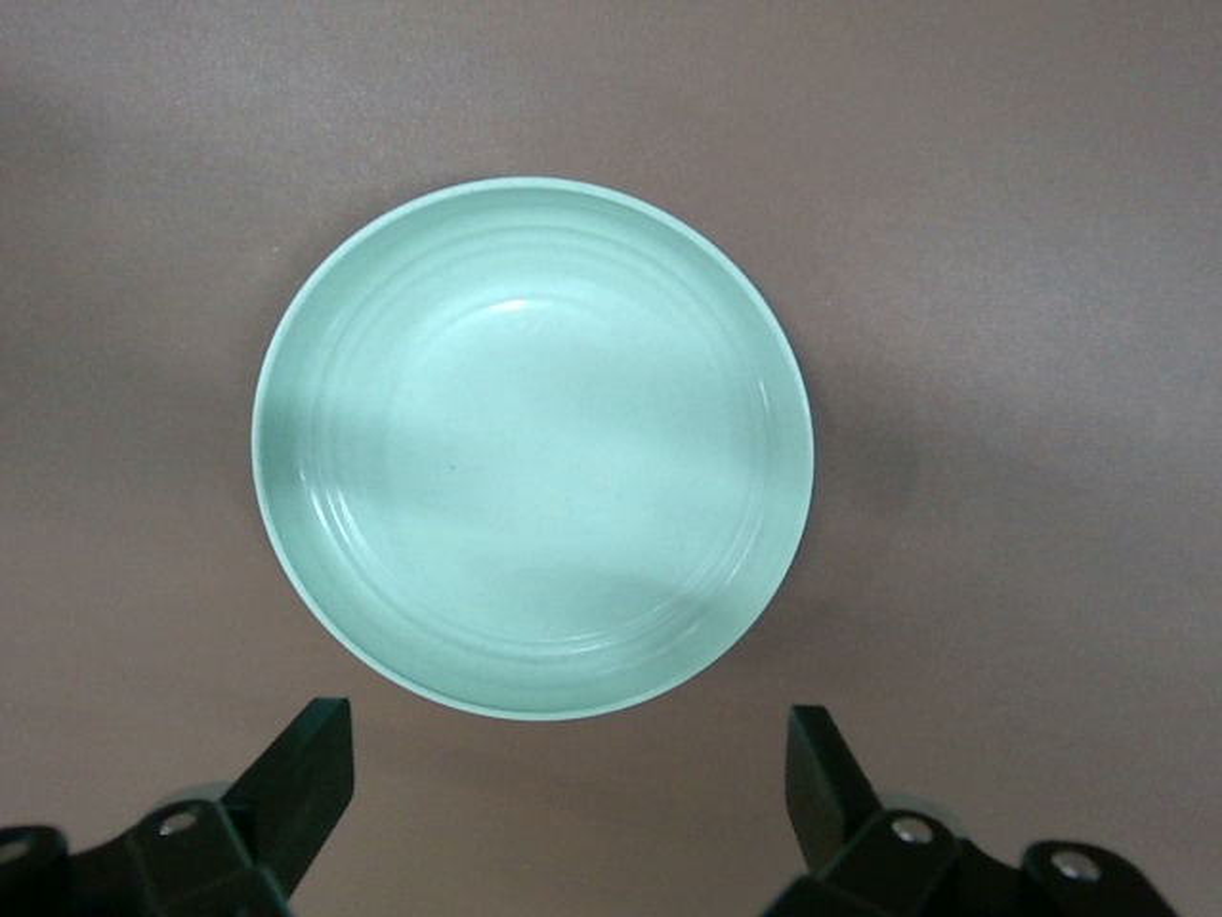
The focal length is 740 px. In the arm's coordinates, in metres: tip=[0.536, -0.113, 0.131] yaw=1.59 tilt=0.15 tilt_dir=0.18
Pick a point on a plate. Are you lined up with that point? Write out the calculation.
Plate: pixel (531, 438)
Going straight down, the gripper lands at: (582, 546)
Offset right in the picture ~ -0.017 m
Offset up in the picture ~ 0.044 m
Picture right, in the arm's axes = (cos(yaw), sin(yaw)) = (cos(1.59), sin(1.59)) = (-0.019, 1.000)
Picture up, in the arm's axes = (-sin(yaw), cos(yaw)) = (-1.000, -0.019)
Move = offset right * picture right + offset up * picture up = -0.017 * (-0.019, 1.000) + 0.044 * (-1.000, -0.019) = (-0.044, -0.018) m
Target = tip + move = (0.536, -0.113) + (-0.044, -0.018) = (0.492, -0.131) m
Length of the move = sqrt((-0.044)**2 + (-0.018)**2) = 0.048 m
Lined up (within 0.02 m)? 0.048 >= 0.02, so no
